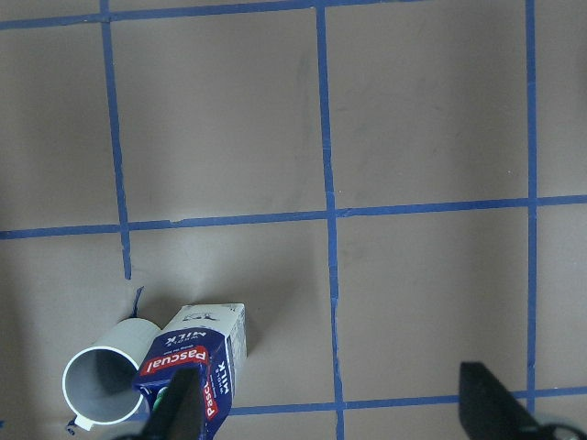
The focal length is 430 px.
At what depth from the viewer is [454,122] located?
1.609 ft

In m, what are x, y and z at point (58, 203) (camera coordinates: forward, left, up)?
(0.501, 0.279, 0.019)

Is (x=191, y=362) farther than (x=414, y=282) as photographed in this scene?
No

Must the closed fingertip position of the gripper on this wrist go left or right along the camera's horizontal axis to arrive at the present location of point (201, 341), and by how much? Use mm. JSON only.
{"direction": "left", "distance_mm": 98}

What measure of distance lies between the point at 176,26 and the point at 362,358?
1.462 feet

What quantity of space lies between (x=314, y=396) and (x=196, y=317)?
0.188 meters

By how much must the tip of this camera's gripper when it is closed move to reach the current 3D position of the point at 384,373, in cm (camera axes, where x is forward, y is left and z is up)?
(36.3, -9.8, -13.1)

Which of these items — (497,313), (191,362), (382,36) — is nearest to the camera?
(191,362)

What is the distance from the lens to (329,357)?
521 millimetres

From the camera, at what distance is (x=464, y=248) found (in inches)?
19.91

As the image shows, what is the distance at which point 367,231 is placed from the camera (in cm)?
50.4

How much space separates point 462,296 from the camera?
20.16 inches

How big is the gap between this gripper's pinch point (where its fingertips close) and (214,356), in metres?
0.244

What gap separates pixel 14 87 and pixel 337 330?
1.545 ft

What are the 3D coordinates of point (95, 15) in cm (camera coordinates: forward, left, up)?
(47.8, 22.4, 23.1)

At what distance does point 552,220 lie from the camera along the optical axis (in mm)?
502

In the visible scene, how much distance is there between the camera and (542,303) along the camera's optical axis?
51.3 cm

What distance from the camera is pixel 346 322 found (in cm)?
51.6

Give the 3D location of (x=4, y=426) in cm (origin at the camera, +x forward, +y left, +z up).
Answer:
(53.3, 36.8, -26.1)

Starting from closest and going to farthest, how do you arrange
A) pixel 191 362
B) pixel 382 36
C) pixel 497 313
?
pixel 191 362 < pixel 382 36 < pixel 497 313

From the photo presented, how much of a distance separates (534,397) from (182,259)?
0.465 m

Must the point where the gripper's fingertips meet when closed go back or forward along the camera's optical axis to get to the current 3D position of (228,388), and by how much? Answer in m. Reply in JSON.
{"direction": "forward", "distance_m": 0.234}

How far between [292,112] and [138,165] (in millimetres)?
189

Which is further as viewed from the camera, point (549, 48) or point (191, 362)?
point (549, 48)

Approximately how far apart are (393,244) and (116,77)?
1.224ft

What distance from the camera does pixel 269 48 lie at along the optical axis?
481 millimetres

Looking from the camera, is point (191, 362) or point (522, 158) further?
point (522, 158)
